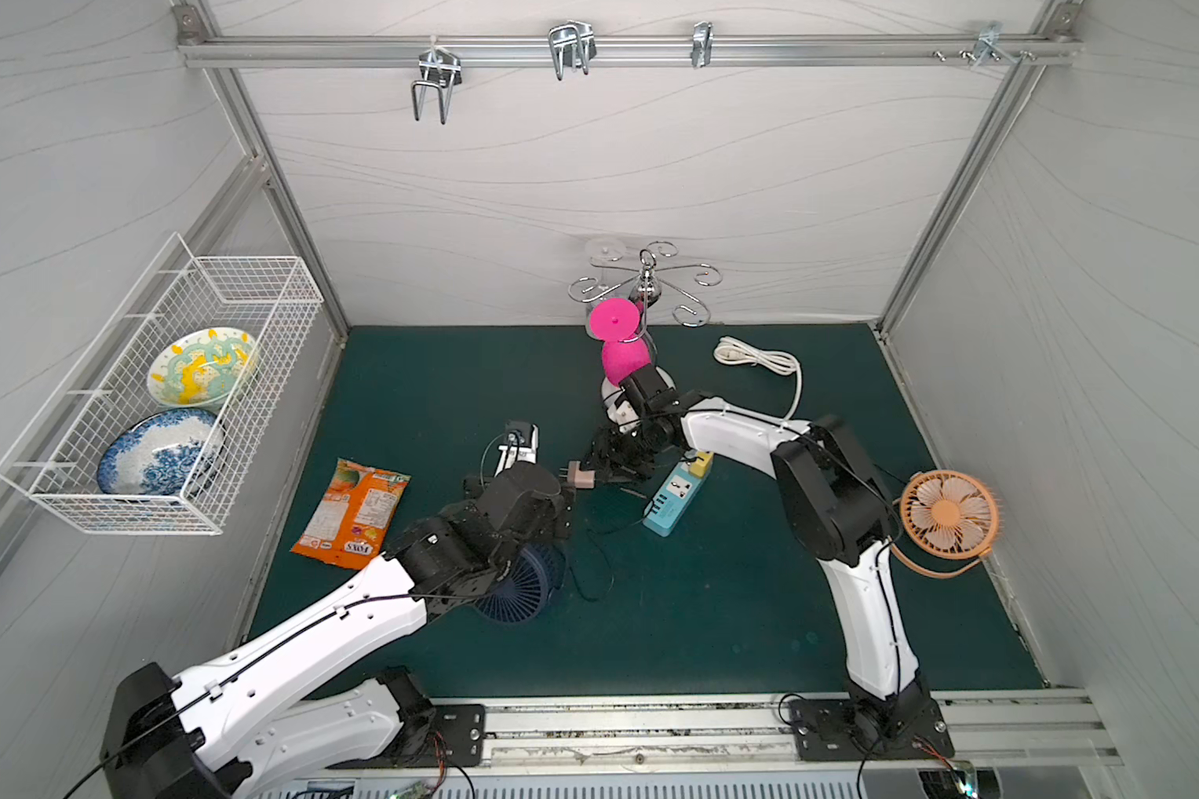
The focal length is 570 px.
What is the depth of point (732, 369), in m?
1.155
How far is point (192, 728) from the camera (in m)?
0.402
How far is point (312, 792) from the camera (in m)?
0.735
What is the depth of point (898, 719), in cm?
64.7
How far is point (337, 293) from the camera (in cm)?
119.6
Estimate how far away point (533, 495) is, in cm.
56.5
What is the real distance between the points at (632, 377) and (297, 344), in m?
0.461
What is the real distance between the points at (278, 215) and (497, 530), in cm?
79.0
